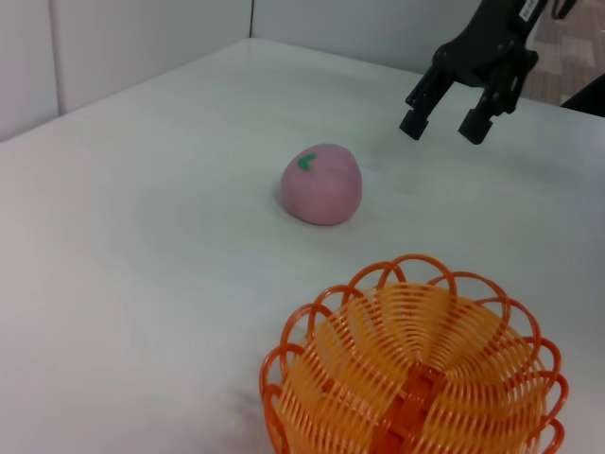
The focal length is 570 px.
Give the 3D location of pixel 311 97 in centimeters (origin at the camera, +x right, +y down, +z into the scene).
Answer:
(1.7, -14.9, 65.0)

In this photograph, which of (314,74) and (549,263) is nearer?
(549,263)

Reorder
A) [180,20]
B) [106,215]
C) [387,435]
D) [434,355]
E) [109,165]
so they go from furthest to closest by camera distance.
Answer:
[180,20] → [109,165] → [106,215] → [434,355] → [387,435]

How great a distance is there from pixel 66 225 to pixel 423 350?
244mm

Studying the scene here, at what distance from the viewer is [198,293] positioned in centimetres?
34.5

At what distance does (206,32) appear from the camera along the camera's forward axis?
2.296 feet

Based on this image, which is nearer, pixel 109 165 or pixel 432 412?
pixel 432 412

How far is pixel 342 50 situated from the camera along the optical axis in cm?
78.0

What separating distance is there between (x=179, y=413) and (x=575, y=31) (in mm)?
3481

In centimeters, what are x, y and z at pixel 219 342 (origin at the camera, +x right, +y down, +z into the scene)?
(-4.1, 6.1, 31.3)

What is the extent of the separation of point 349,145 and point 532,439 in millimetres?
357

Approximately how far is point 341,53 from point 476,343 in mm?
560

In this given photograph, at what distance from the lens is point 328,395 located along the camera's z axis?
27.3cm

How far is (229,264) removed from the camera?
1.223 ft

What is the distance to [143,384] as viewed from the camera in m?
0.284

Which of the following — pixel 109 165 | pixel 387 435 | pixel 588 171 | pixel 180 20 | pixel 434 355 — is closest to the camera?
pixel 387 435

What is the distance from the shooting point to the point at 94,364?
291mm

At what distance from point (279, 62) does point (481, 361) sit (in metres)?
0.537

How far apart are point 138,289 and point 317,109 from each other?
344 mm

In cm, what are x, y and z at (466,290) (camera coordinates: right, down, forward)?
(11.1, 4.0, 37.7)

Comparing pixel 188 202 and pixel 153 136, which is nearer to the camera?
pixel 188 202

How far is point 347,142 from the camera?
0.557 metres

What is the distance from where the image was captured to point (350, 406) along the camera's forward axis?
10.79 inches
